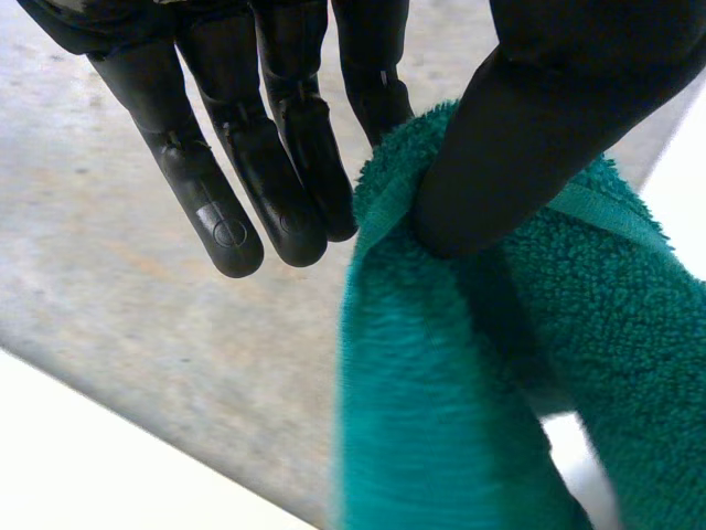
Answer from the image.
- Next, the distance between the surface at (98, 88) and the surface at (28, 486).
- Straight line: 563 millimeters.
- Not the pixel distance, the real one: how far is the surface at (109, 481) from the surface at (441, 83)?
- ~719 millimeters
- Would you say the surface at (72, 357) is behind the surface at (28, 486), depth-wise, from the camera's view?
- Yes
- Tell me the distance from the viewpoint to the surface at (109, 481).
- It's about 565 millimeters away.
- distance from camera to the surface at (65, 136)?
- The depth is 645 millimeters.
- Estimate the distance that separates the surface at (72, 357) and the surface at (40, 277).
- roughly 131 millimeters
